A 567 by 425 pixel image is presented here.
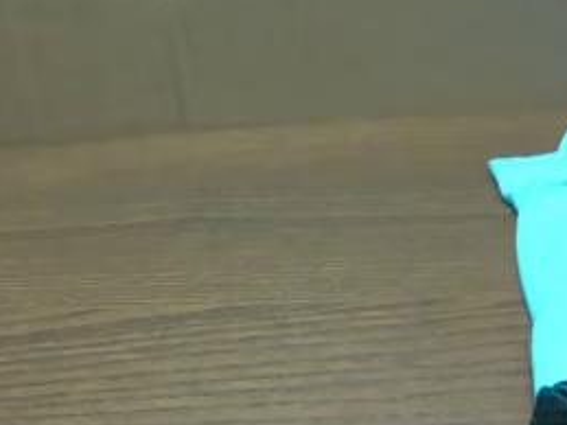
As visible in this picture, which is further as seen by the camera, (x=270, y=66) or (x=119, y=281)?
(x=270, y=66)

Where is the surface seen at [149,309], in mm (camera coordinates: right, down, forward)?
(-79, 57, 416)

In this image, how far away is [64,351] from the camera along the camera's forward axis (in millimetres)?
390

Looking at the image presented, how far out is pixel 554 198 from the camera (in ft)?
1.537

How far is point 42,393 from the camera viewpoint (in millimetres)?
362

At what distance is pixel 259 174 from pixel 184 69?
0.412 ft

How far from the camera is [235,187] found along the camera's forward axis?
540 mm

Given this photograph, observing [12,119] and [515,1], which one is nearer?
[515,1]

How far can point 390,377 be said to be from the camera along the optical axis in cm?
36.0

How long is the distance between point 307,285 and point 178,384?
103mm

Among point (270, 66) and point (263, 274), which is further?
point (270, 66)

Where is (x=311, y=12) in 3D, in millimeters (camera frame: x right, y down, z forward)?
(22, -164, 579)

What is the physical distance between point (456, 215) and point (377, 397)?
17.1 cm

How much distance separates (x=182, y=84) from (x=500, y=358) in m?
0.361

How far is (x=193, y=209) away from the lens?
1.689 ft

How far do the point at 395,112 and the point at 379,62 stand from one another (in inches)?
1.90

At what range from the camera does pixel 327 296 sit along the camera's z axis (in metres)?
0.419

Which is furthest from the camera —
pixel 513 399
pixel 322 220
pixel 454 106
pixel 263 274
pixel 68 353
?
pixel 454 106

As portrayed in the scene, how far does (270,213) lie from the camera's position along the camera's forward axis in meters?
0.501

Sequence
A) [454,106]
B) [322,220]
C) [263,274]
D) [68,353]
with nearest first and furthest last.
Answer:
[68,353], [263,274], [322,220], [454,106]

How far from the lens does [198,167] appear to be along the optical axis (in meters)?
0.571

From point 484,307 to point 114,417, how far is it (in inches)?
7.99

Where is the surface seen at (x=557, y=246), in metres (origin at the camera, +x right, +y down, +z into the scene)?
(0.154, 0.018, 0.428)
